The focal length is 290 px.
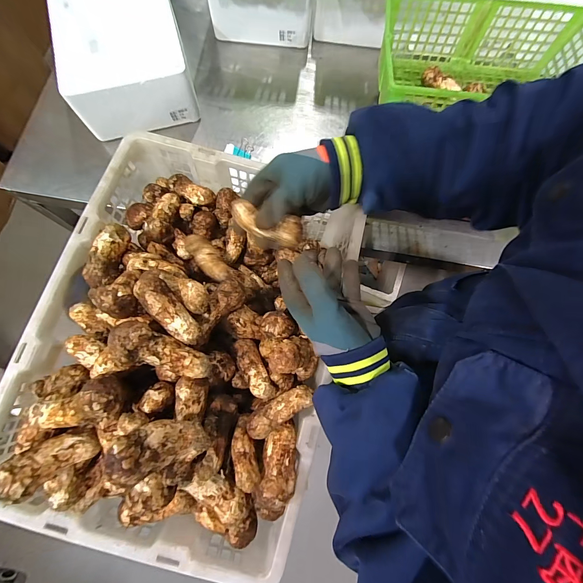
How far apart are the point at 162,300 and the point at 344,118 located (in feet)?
2.011

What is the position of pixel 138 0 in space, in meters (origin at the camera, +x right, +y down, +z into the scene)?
(-0.329, -0.625, 0.626)

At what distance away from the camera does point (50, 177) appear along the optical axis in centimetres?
61.8

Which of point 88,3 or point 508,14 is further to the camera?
point 88,3

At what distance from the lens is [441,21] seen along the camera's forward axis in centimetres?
50.6

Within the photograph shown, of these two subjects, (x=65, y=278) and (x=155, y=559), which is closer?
(x=155, y=559)

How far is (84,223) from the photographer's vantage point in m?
0.368

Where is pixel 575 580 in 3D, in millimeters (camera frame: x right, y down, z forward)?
(99, 100, 101)

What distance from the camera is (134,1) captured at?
0.625 metres

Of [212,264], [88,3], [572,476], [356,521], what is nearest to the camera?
[572,476]

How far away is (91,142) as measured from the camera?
0.641 m

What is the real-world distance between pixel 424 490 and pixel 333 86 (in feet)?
2.618

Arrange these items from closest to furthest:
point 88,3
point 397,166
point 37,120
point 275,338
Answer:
point 397,166 < point 275,338 < point 88,3 < point 37,120

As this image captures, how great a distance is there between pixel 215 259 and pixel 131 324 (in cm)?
15.5

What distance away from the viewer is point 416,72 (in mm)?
568

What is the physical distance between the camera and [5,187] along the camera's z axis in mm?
600

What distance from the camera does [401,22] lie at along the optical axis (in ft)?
1.686

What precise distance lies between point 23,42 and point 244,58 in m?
1.367

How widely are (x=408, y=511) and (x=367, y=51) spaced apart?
90.8 cm

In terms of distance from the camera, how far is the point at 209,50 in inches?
27.02

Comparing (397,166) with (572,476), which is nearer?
(572,476)

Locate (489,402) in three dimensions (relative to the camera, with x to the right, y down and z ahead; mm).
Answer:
(117, 65, 171)

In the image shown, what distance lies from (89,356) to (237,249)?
9.33 inches
